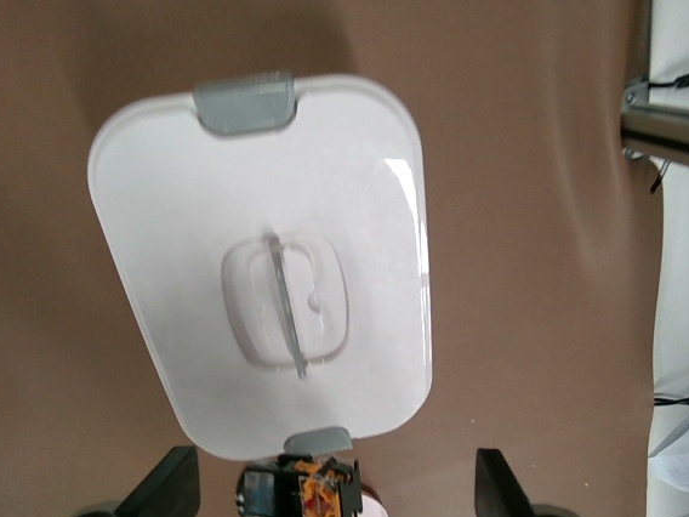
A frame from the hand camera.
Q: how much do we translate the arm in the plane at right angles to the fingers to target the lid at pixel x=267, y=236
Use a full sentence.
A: Getting the TCP in line with the lid at pixel x=267, y=236 takes 0.065 meters left and 0.091 meters up.
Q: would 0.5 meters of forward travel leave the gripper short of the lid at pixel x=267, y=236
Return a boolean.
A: False
